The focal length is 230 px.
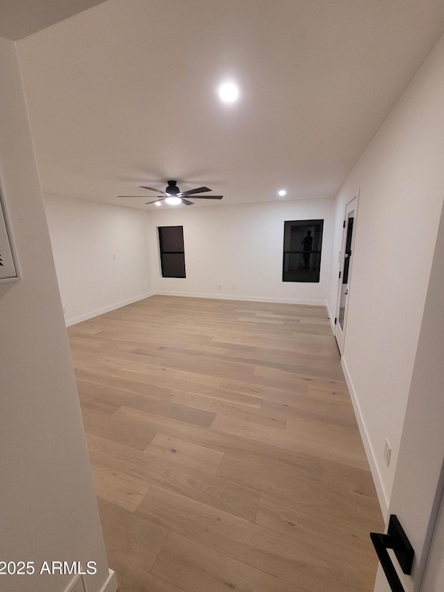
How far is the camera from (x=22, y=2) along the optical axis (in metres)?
0.53

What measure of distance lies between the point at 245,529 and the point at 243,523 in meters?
0.03

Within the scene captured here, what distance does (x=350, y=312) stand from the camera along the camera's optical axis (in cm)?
261

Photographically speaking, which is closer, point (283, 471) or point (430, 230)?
point (430, 230)

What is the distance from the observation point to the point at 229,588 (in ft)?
3.59

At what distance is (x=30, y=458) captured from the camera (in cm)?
74

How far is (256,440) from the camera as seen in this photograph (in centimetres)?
190

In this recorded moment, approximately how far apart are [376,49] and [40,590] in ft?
8.84

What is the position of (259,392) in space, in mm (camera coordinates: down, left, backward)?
(1064, -411, -2498)

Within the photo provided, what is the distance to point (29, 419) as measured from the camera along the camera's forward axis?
727 millimetres

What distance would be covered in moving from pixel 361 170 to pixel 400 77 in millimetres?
1274

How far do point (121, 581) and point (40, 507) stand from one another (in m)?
0.78

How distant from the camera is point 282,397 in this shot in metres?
2.42

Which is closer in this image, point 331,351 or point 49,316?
point 49,316

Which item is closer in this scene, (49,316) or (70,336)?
(49,316)

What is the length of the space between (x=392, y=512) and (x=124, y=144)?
2945 mm

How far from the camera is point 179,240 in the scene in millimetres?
6702

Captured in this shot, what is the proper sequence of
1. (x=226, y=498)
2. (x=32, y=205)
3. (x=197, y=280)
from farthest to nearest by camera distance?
(x=197, y=280), (x=226, y=498), (x=32, y=205)

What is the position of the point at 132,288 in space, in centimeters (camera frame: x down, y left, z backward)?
(-20, 252, -632)

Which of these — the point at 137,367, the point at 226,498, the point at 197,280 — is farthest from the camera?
the point at 197,280

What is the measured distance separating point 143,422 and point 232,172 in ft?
10.5

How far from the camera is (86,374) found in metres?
2.90

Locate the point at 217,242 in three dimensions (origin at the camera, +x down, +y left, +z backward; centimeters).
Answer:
(-147, 14, -617)
